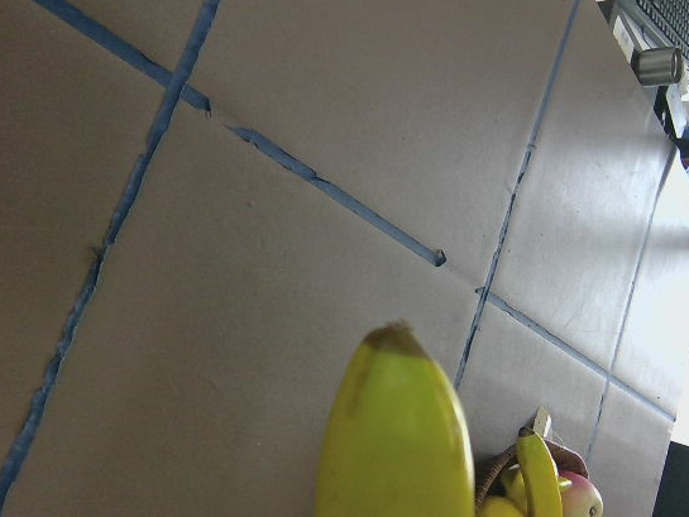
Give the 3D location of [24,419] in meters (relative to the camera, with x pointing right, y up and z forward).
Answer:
(-0.174, -0.087, 0.318)

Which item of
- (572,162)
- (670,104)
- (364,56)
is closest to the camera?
(364,56)

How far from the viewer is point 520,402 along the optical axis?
0.71 meters

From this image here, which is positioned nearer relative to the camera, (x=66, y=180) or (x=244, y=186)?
(x=66, y=180)

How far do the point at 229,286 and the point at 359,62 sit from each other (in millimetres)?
204

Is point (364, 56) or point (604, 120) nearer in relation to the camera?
point (364, 56)

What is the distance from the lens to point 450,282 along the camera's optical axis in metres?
0.58

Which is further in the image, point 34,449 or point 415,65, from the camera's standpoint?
point 415,65

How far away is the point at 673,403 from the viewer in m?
1.15

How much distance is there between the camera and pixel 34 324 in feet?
1.03

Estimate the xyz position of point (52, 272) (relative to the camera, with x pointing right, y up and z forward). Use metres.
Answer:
(-0.159, -0.008, 0.319)

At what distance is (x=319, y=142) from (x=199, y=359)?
180mm

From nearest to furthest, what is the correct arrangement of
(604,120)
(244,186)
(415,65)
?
(244,186) → (415,65) → (604,120)

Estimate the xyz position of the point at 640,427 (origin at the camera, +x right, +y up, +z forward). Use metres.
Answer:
(0.517, -0.296, 1.031)

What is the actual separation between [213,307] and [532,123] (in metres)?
0.44

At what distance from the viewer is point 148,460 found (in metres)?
0.37

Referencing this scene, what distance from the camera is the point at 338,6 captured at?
439 mm

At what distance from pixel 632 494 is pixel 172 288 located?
100.0cm

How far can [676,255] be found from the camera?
106.6 centimetres

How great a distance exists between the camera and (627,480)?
1020 mm

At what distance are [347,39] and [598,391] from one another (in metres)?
0.68

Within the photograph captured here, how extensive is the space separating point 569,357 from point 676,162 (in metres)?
0.45

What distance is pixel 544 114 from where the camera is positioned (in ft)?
2.20
